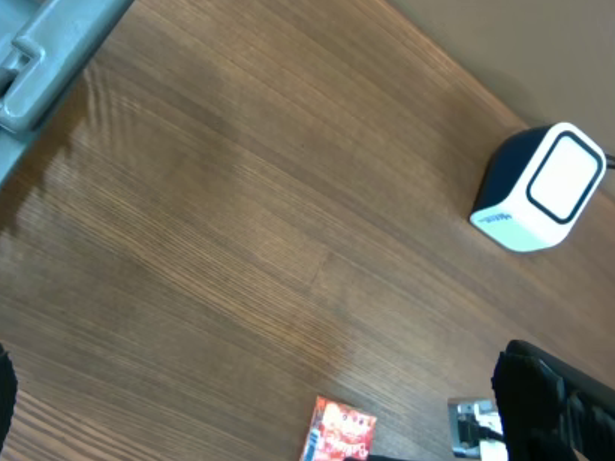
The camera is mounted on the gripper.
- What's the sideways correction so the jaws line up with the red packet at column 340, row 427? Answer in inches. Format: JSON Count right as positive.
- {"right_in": 2.9}
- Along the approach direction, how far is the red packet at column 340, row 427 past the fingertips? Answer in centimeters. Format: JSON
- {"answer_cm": 23.2}
